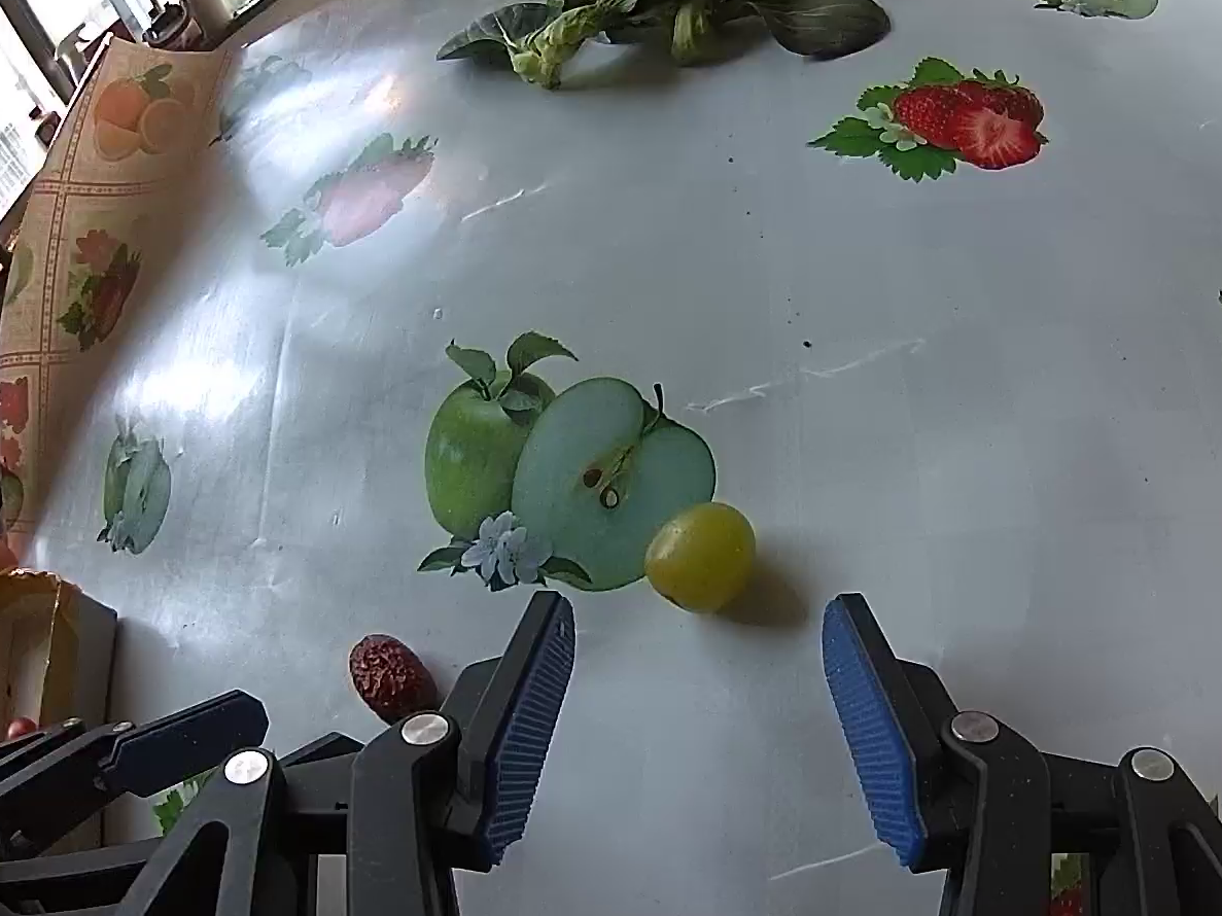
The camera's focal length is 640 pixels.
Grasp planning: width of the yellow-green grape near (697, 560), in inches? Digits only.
1.0
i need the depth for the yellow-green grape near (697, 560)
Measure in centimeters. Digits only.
14.0
